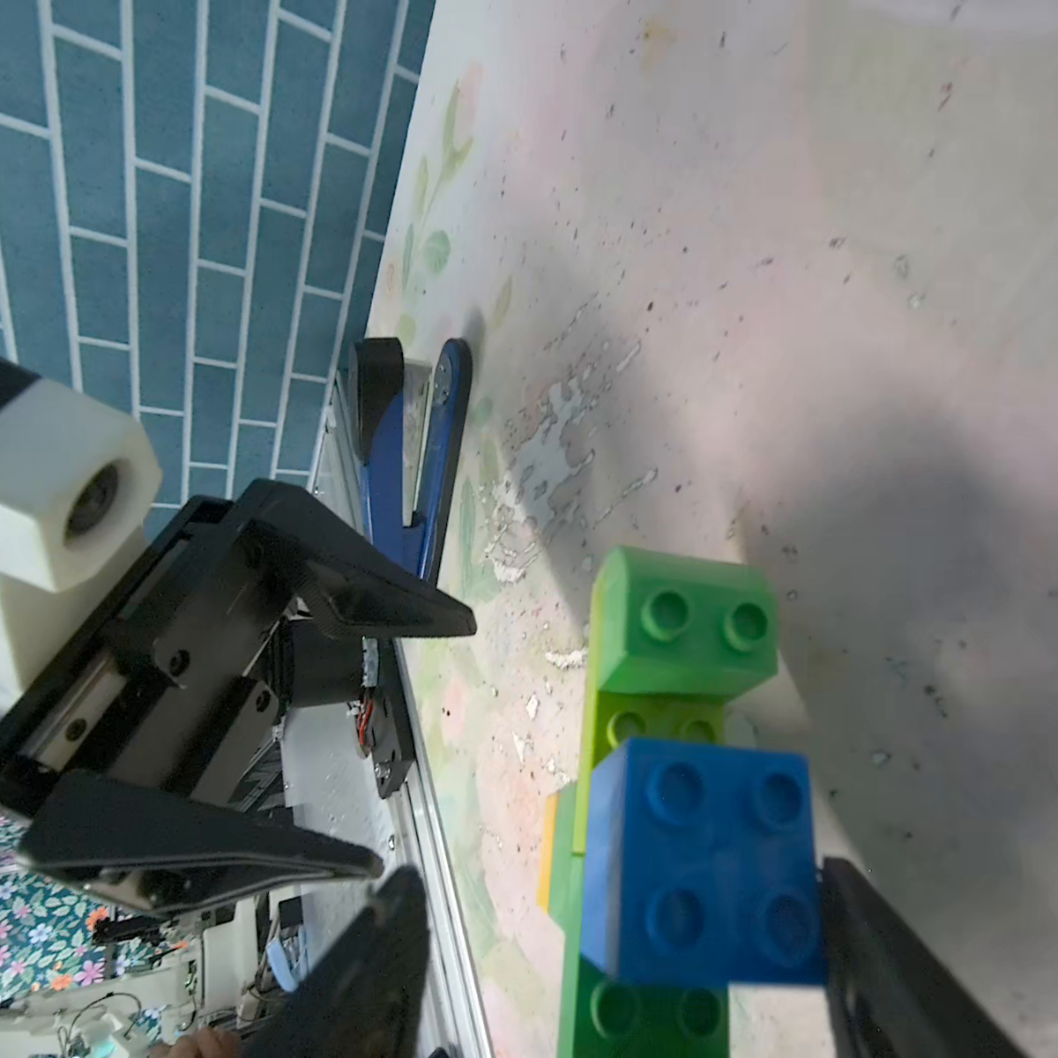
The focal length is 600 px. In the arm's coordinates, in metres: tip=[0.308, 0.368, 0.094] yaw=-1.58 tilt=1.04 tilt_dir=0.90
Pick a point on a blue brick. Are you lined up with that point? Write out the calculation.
Blue brick: at (705, 851)
Spot straight below the gripper: (886, 794)
Gap right in the image ≈ 0.017 m (as if seen from straight overhead; perspective puts the point's pixel left of the landing spot)
Gap up in the image ≈ 0.010 m (as if seen from straight overhead; perspective puts the point's pixel below the landing spot)
Image right, in the arm's axes = (cos(yaw), sin(yaw)) = (cos(-1.58), sin(-1.58)) = (-0.009, -1.000)
Image up, in the arm's axes = (-sin(yaw), cos(yaw)) = (1.000, -0.009)
Move = gap right × image right + gap up × image up = 0.017 × (-0.009, -1.000) + 0.010 × (1.000, -0.009) = (0.010, -0.017) m
Goal = tip + move = (0.308, 0.368) + (0.010, -0.017) = (0.318, 0.351) m
Distance to move = √(0.010² + (-0.017)²) = 0.01972 m
Lined up (within 0.02 m)? 0.01972 < 0.02, so yes
